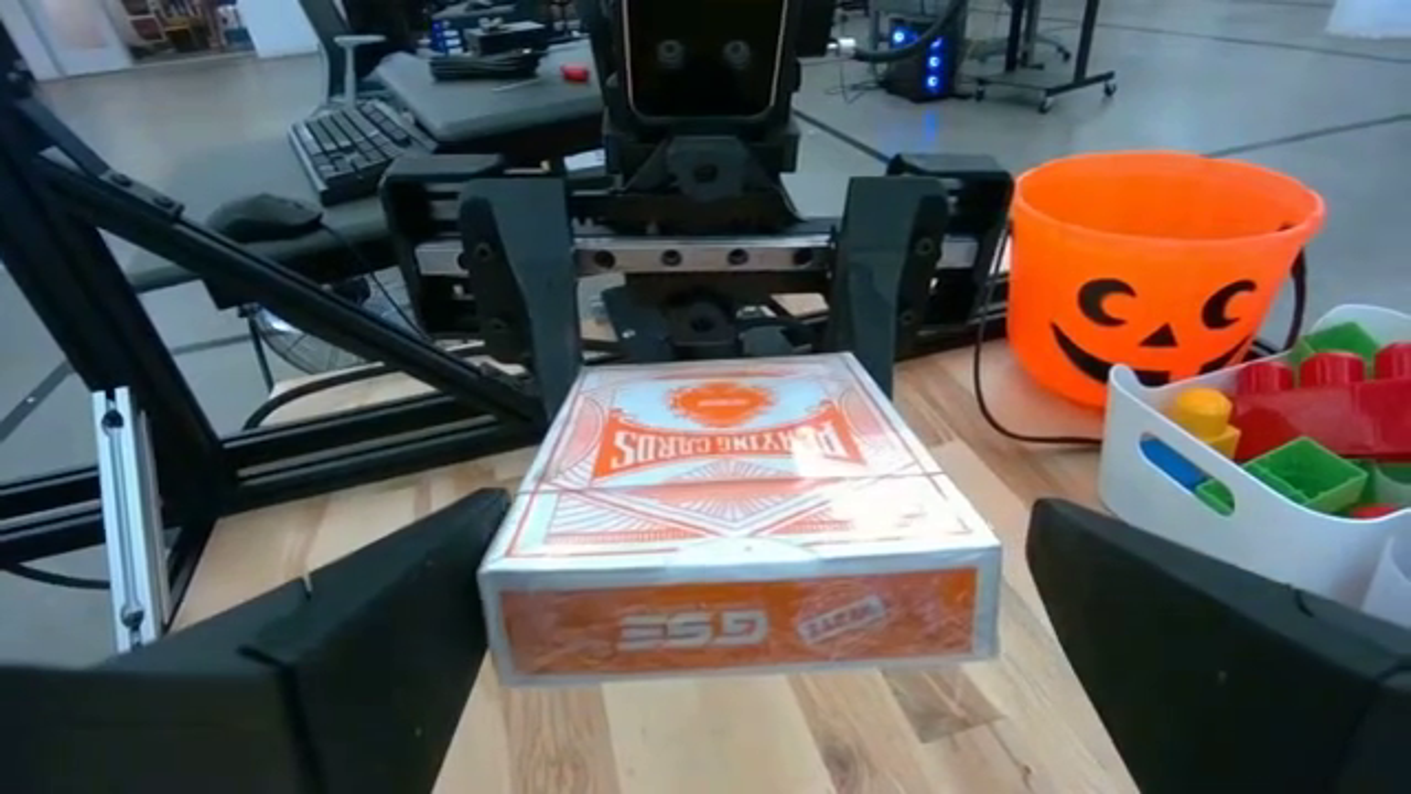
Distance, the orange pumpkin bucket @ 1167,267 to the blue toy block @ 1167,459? ~0.119 metres
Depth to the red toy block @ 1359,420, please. ~0.358 metres
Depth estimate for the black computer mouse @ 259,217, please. ~0.745 metres
